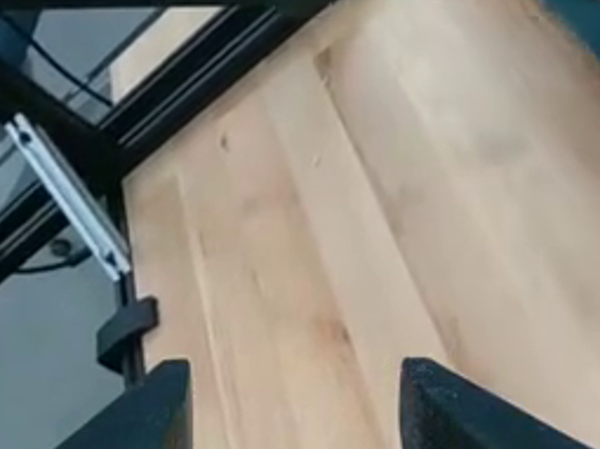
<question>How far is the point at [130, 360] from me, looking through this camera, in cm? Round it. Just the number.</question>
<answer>52</answer>
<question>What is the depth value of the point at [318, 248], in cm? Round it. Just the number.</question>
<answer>47</answer>
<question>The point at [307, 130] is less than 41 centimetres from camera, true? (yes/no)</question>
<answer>no</answer>
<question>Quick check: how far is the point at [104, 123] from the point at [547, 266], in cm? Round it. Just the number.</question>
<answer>43</answer>
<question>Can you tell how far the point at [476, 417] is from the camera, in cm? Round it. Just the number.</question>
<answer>9</answer>
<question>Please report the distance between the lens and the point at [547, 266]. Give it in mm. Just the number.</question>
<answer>372</answer>
